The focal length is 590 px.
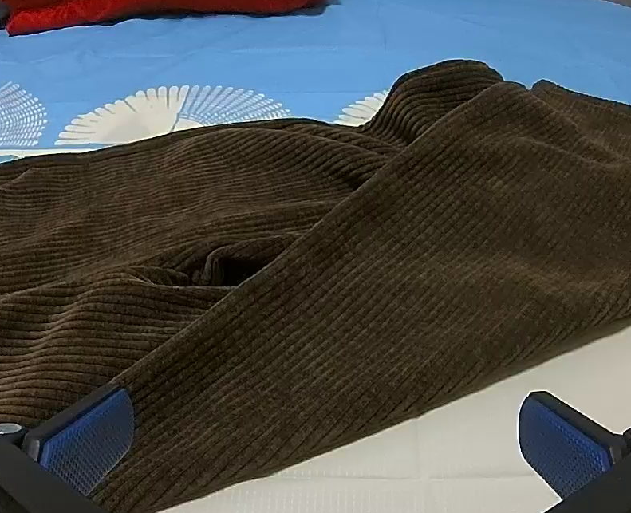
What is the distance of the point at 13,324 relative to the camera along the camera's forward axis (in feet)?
1.18

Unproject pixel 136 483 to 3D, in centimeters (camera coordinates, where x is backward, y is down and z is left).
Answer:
(-29.6, 12.2, 9.7)

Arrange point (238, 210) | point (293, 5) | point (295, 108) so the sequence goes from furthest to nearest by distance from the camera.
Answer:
point (293, 5) > point (295, 108) > point (238, 210)

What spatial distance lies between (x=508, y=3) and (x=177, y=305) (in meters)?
0.92

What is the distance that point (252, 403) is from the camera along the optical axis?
330 mm

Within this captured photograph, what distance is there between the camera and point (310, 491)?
30.2cm

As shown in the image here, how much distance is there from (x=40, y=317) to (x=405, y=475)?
0.822 ft

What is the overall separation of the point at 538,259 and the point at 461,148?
0.11m

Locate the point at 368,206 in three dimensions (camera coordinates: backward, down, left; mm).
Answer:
(-434, -37, -39)

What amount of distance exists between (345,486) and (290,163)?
1.016 feet

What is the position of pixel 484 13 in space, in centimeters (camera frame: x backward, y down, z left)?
(-94.5, -41.9, -29.0)

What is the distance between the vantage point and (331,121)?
2.045ft

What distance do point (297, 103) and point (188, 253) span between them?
0.33 meters

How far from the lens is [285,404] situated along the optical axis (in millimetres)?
330

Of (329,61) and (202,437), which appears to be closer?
(202,437)

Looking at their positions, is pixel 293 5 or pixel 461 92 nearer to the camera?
pixel 461 92

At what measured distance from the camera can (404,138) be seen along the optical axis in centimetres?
52.9

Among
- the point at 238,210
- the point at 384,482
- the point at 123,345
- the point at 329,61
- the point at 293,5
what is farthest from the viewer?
the point at 293,5

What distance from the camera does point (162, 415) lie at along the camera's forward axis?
318mm

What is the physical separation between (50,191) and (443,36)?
24.01 inches

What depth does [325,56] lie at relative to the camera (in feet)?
2.54

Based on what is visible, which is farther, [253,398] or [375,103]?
[375,103]

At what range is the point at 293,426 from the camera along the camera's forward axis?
32.2 centimetres
